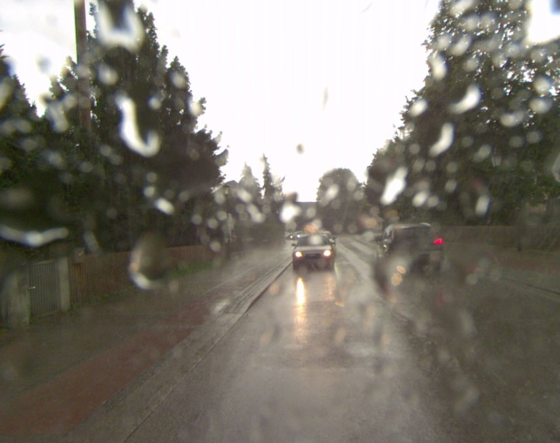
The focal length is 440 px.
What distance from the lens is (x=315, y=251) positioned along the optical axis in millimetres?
17529

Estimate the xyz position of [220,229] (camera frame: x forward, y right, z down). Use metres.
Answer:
(22.35, -2.97, 0.45)

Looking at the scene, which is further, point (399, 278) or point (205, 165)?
point (205, 165)

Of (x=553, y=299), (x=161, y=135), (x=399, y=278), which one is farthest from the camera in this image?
(x=161, y=135)

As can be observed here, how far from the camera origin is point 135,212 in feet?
48.1

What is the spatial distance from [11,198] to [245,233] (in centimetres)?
3361

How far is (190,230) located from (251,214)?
91.0 feet

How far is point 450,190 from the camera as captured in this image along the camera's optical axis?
2724 cm

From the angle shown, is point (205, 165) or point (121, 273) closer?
point (121, 273)

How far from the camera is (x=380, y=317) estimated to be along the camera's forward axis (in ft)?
26.4

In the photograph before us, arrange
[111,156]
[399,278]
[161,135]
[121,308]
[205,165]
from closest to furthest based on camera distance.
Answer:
1. [121,308]
2. [399,278]
3. [161,135]
4. [111,156]
5. [205,165]

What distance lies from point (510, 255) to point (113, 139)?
17147mm

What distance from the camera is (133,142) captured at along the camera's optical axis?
1507 cm

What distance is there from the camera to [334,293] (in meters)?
11.2

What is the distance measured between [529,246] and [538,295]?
944cm

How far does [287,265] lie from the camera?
65.1 feet

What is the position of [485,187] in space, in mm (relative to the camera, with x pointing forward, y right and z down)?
(27439, 13198, -2136)

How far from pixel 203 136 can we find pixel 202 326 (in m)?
12.0

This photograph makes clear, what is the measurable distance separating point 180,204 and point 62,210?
8168mm

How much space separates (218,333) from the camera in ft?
23.8

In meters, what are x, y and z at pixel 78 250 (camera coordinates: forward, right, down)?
(9.78, -4.39, 0.64)

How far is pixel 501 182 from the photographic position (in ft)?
73.3

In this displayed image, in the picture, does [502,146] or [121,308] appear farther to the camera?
[502,146]
